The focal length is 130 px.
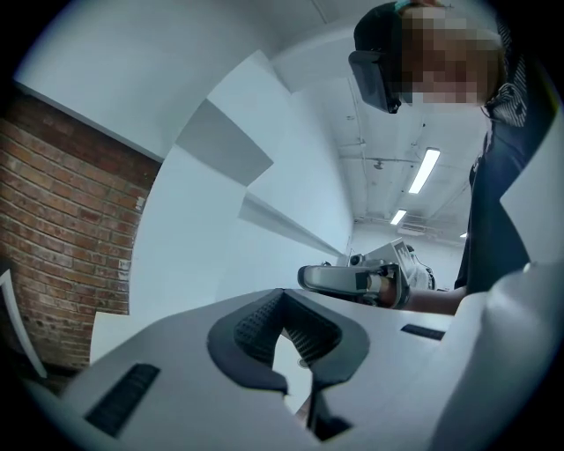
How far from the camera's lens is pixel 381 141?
5.627 ft

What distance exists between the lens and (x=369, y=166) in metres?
2.34

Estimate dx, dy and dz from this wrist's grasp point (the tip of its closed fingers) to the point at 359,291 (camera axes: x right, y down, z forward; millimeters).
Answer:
(76, 20, 18)

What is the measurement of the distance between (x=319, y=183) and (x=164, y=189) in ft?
5.28

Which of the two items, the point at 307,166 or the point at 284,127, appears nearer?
the point at 284,127

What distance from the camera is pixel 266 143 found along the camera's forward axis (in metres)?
0.57

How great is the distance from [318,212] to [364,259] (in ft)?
5.26

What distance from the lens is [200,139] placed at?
0.42m

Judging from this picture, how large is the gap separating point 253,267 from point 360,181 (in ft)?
10.05

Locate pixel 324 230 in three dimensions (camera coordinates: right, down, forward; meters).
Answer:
(0.653, 0.083, 2.055)

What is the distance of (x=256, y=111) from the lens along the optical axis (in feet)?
1.59

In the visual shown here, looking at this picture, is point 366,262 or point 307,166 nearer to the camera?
point 366,262

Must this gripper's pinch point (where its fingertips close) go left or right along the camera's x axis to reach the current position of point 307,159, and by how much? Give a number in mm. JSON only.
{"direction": "right", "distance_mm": 241}

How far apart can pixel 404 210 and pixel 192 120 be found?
4449 mm

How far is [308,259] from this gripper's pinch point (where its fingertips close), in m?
2.13

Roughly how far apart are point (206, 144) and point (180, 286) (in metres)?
0.62

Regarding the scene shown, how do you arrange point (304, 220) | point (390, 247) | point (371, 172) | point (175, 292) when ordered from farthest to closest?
point (371, 172), point (304, 220), point (175, 292), point (390, 247)

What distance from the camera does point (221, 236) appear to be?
634mm

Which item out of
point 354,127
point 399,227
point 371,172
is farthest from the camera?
point 399,227

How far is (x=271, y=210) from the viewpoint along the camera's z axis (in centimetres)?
108.0

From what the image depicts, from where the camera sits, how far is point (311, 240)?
2.09 metres

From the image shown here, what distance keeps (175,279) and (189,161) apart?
507mm

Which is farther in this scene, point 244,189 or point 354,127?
point 354,127

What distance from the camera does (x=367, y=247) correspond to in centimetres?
452.7

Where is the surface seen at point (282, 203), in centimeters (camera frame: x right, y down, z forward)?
(-0.8, -17.2, 106.9)

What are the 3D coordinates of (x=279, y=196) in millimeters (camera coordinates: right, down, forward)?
(-29, -221, 1026)

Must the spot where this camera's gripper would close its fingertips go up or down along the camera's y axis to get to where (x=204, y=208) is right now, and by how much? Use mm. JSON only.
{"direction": "up", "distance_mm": 129}
